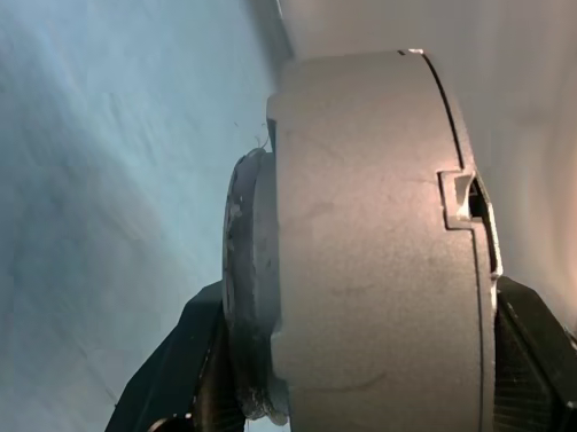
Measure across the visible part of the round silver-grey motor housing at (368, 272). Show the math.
True span ≈ 4.5 cm
Edges: (224, 274), (500, 272)
Span in pixels = √((500 - 224)² + (274 - 272)²) = 276 px
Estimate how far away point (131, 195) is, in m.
0.236
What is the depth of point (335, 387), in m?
0.065
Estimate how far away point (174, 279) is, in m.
0.271
